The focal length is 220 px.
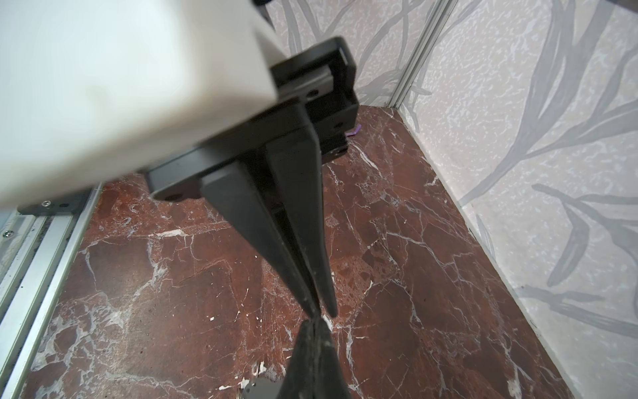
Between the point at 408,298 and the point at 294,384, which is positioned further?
the point at 408,298

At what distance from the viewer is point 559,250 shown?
1.279ft

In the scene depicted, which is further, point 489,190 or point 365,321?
point 489,190

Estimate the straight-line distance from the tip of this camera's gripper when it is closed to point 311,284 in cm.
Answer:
2.3

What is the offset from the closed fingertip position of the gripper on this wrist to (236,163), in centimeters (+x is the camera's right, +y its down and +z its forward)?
(-2.8, -6.4, -0.5)

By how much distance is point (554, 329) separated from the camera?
1.297 feet

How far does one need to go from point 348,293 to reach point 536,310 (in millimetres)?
372

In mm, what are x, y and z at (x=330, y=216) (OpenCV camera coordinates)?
(38, 28, 436)

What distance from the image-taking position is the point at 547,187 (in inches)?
15.92

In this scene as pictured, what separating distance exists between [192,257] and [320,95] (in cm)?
32.5

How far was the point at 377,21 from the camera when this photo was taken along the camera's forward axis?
0.589m

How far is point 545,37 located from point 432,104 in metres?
0.246

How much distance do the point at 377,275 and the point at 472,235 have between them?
0.851 feet

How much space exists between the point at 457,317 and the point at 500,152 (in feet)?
1.104

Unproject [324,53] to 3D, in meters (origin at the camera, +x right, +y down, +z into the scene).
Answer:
(0.005, -0.055, 0.089)

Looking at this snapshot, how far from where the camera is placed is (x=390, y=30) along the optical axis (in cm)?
61.0

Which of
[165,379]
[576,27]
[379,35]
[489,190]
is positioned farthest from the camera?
[379,35]

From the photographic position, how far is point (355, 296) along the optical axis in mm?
359

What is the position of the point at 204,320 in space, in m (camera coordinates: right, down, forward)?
(-0.141, 0.148, 0.298)

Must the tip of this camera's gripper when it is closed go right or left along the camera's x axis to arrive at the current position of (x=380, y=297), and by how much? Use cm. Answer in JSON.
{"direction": "right", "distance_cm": 11.5}

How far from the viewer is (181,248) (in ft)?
1.127

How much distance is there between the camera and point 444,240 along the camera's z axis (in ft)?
1.522

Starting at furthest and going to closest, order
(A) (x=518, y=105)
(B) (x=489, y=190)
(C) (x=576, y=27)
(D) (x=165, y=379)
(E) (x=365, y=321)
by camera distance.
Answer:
(B) (x=489, y=190) → (A) (x=518, y=105) → (C) (x=576, y=27) → (E) (x=365, y=321) → (D) (x=165, y=379)

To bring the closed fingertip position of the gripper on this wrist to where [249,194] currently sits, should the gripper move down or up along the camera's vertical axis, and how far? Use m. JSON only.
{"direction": "up", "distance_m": 0.053}

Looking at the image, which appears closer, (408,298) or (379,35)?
(408,298)

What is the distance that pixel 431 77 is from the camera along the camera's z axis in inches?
25.16

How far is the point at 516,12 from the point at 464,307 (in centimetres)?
54.1
